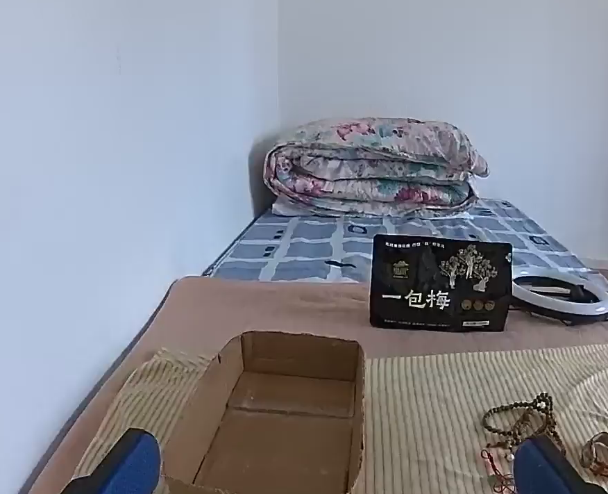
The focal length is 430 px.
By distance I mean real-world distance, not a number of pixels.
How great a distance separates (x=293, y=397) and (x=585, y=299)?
619 mm

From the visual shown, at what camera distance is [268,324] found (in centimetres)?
70.5

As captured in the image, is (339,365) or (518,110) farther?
(518,110)

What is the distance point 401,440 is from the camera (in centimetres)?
43.0

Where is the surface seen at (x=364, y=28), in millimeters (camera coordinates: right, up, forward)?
(239, 948, 1659)

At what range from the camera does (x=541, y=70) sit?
1.59 meters

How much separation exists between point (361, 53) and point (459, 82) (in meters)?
0.43

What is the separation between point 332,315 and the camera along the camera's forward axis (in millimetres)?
732

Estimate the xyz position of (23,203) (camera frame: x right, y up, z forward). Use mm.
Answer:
(-321, 63, 417)

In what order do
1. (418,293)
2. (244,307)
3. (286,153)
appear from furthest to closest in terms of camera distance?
(286,153) → (244,307) → (418,293)

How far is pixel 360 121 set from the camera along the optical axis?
4.629 ft

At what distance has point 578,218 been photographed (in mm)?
1774

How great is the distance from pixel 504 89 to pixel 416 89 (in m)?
0.39

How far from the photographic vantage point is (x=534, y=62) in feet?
5.21

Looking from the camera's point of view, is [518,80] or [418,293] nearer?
[418,293]

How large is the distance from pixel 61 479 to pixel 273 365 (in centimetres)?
31.1

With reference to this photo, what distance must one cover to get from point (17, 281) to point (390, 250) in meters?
0.53

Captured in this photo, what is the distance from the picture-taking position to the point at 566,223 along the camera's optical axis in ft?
5.88

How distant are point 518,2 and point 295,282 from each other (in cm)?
164.9

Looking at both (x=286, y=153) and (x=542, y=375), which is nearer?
(x=542, y=375)

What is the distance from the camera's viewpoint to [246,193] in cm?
135.3

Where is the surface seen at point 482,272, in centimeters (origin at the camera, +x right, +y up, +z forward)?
(28.7, -3.5, 65.3)

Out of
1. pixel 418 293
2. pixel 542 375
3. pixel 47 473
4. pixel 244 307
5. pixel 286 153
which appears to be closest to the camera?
pixel 47 473
